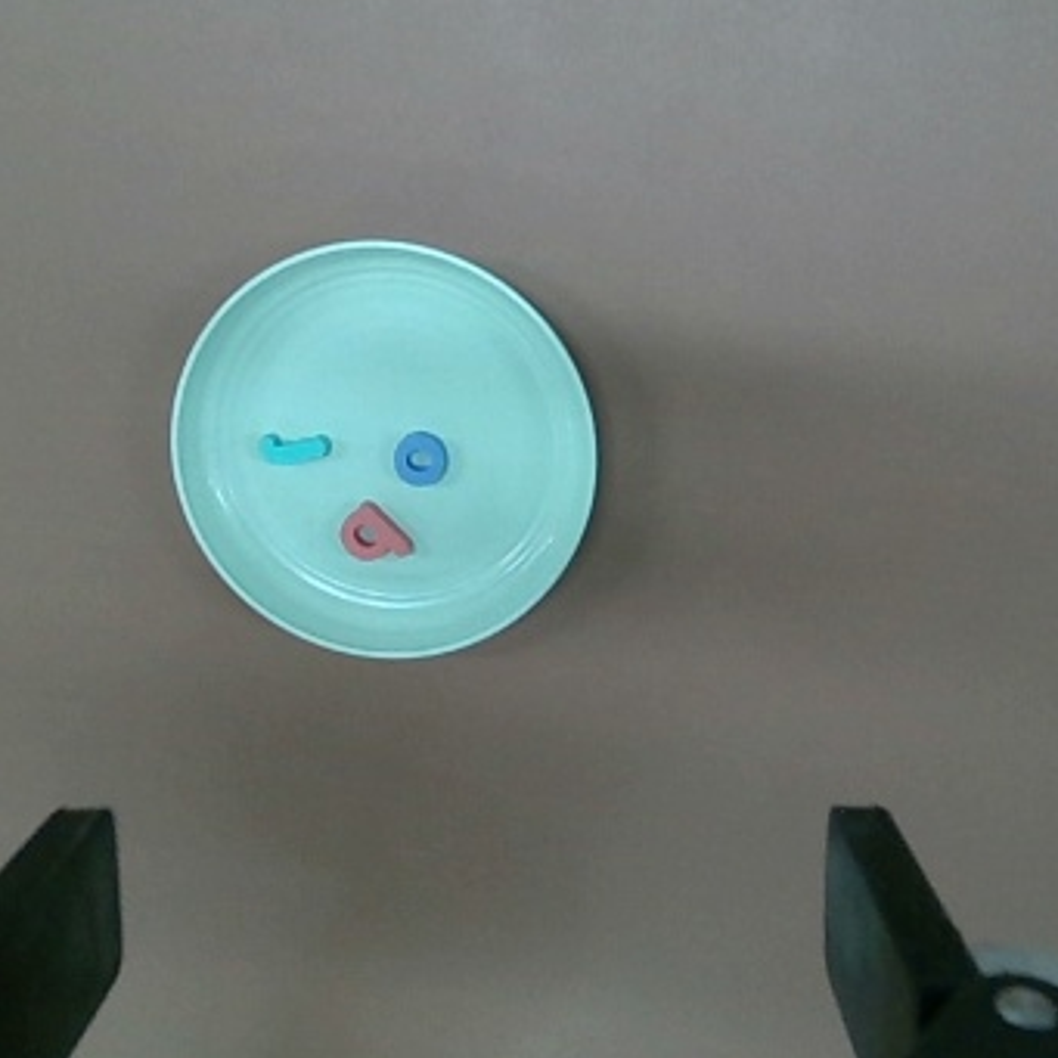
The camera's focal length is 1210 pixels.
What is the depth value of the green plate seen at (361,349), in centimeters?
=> 56.1 centimeters
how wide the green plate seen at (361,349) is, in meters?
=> 0.195 meters
